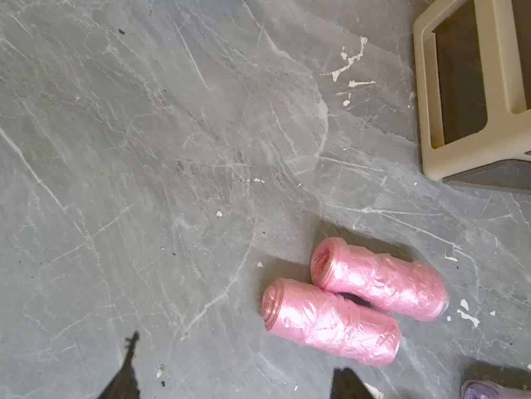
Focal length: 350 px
The pink roll at x=306, y=314 lies at roughly 0.248 m from the camera.
Physically, the pink roll at x=306, y=314 is about 0.104 m in length.
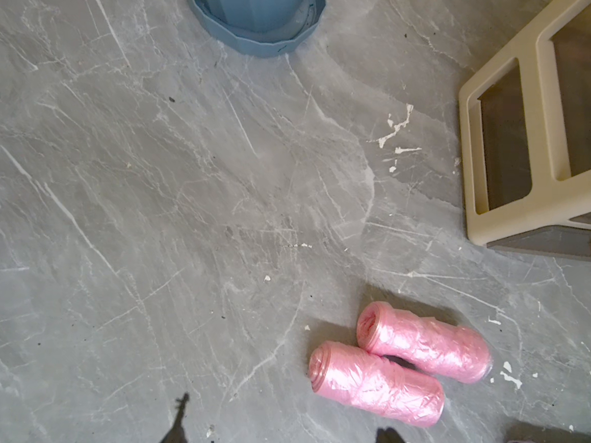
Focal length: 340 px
The pink roll at x=354, y=376 lies at roughly 0.246 m from the camera.
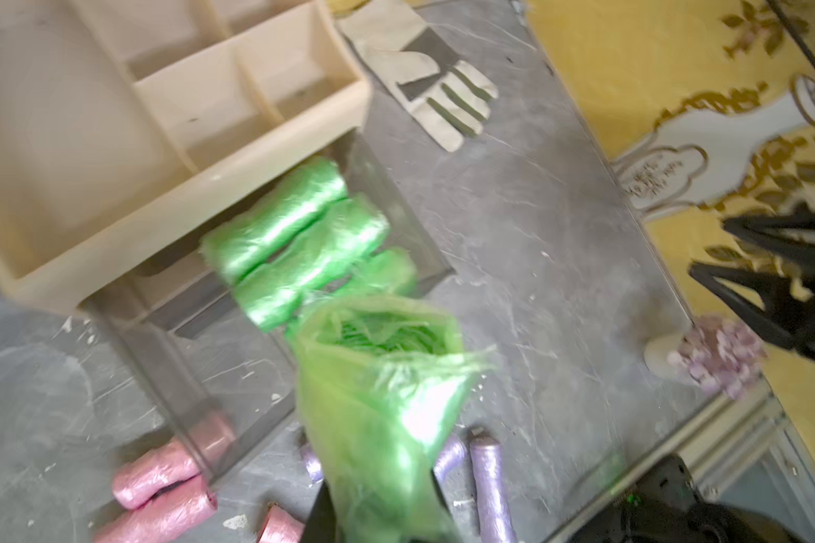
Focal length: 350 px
The green roll at x=241, y=244 lies at roughly 0.229 m from the camera.
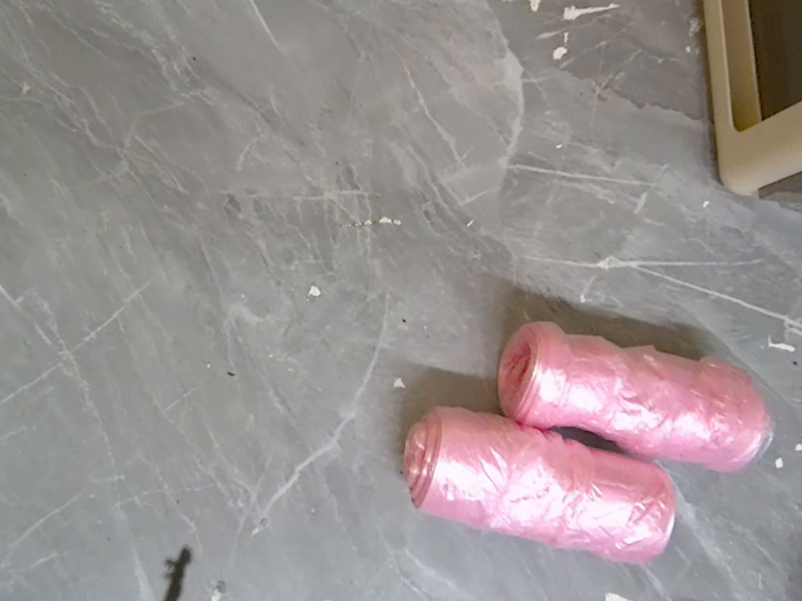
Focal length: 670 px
The pink roll at x=679, y=408 lies at roughly 0.258 m from the camera.
